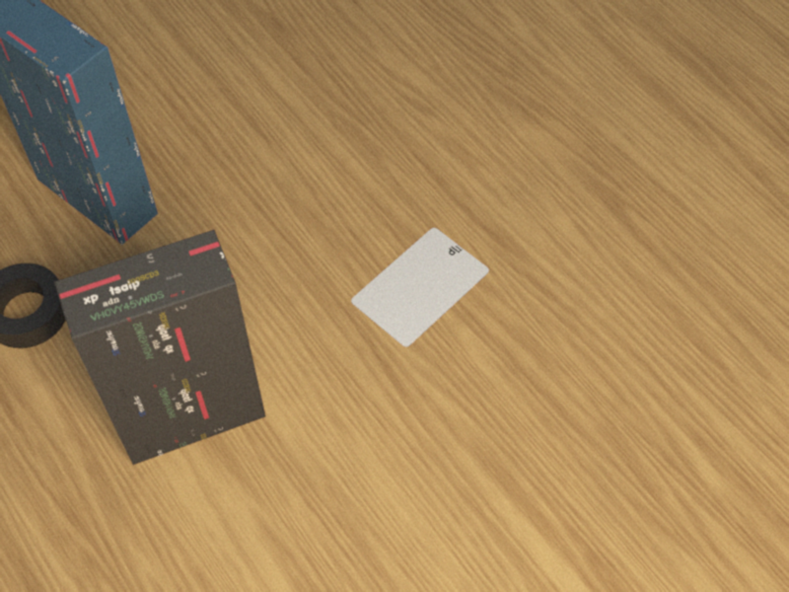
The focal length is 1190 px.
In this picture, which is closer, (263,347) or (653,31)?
(263,347)

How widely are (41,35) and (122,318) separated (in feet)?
0.678

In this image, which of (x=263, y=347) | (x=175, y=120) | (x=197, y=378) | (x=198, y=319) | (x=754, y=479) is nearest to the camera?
(x=198, y=319)

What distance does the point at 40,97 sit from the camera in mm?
746

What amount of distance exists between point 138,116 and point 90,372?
31.6 cm

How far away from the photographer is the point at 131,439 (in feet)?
2.394

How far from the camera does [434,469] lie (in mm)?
756

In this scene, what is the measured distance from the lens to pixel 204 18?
3.160 feet

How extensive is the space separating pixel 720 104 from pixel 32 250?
52.6cm

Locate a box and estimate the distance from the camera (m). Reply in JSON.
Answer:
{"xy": [165, 345], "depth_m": 0.658}

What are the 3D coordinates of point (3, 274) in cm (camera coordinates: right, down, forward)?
(-26.8, -1.5, 81.2)

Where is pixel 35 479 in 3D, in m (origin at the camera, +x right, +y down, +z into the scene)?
(-0.228, 0.116, 0.754)

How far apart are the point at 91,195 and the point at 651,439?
41.0cm

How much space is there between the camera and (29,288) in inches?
32.38

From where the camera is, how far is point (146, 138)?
0.898 m

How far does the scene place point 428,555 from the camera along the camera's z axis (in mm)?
726

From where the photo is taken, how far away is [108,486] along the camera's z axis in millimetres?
751

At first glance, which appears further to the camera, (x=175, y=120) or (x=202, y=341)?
(x=175, y=120)
